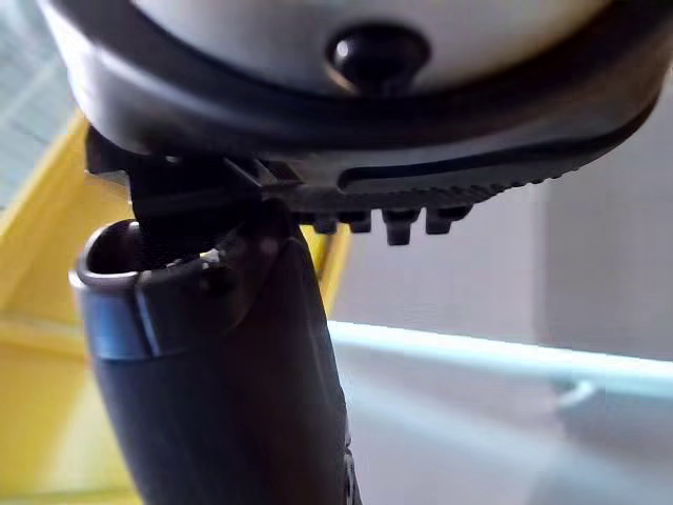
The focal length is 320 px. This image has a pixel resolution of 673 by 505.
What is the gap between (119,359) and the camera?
5.0 cm

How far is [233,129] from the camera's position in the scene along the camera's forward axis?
2.32 inches

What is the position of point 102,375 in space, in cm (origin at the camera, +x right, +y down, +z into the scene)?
(-4.0, 2.0, 5.3)

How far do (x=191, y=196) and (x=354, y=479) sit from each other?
13.0 centimetres

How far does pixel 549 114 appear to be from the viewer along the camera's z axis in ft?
0.20

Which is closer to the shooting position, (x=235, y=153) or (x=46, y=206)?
(x=235, y=153)

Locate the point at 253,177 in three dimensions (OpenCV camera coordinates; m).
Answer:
(-0.020, -0.019, 0.073)

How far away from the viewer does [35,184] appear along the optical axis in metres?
0.23

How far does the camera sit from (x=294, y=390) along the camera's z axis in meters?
0.07

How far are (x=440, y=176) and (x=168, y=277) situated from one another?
0.193ft

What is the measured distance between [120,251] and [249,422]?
0.04m

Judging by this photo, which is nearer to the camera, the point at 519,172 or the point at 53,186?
the point at 519,172

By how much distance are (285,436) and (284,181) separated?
0.06 metres

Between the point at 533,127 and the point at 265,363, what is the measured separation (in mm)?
70

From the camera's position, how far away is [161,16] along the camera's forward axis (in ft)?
0.17

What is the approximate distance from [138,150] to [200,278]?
38mm

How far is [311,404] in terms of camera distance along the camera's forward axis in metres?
0.07

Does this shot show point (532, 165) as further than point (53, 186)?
No

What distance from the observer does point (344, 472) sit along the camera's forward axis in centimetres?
9.4

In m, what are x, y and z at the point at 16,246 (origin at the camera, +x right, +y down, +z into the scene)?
(-0.235, -0.008, 0.225)

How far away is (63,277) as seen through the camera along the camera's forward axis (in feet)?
0.82
